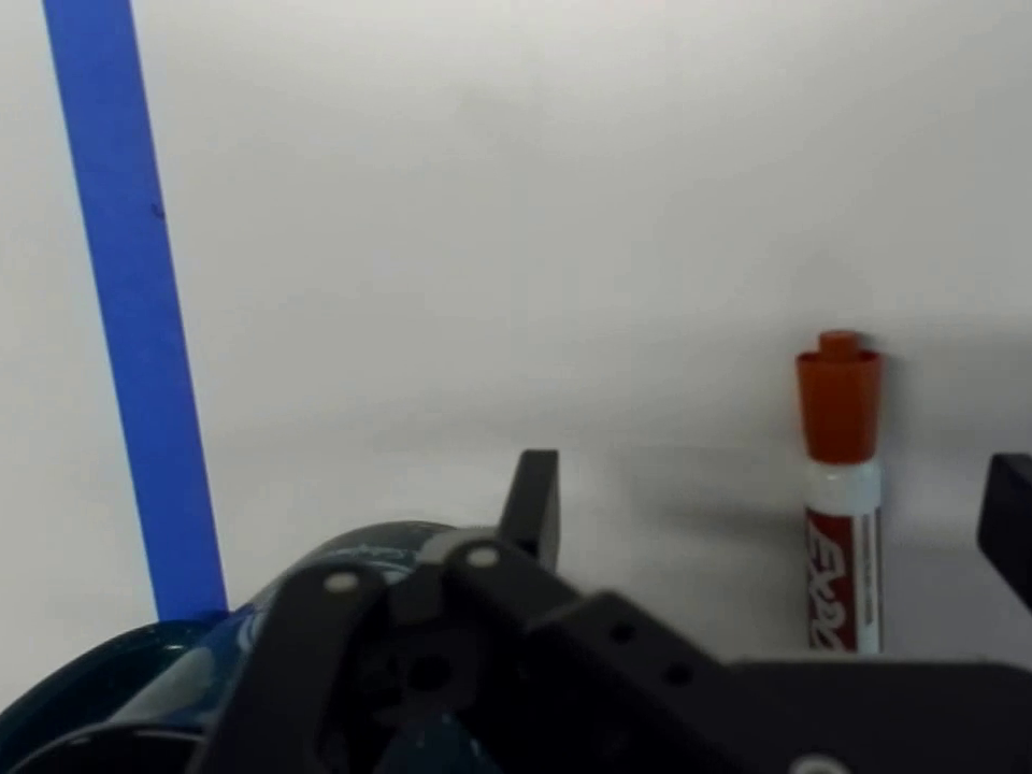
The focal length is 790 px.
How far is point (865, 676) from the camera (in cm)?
9.3
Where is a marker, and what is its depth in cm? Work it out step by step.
Location: (843, 485)
Opposite edges: (804, 492), (882, 492)
Size in pixels = 882 - 804 = 78 px
True size ≈ 1.8 cm
Depth = focal length * true size / size in pixels = 790 * 1.8 / 78 = 18.2 cm
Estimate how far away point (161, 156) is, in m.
0.198
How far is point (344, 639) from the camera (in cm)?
9.6
